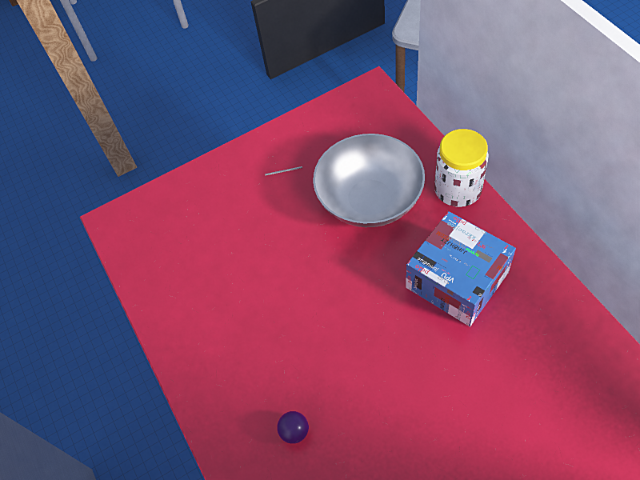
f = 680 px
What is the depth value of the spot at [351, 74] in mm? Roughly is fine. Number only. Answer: 2488
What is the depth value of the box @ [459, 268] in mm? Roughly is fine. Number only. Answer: 897
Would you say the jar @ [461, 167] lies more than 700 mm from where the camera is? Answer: Yes.
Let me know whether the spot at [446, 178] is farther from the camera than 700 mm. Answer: Yes.
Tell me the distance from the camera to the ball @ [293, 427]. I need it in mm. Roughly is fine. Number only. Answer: 837
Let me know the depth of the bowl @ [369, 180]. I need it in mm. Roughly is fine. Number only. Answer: 1066
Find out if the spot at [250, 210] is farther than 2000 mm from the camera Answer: No.
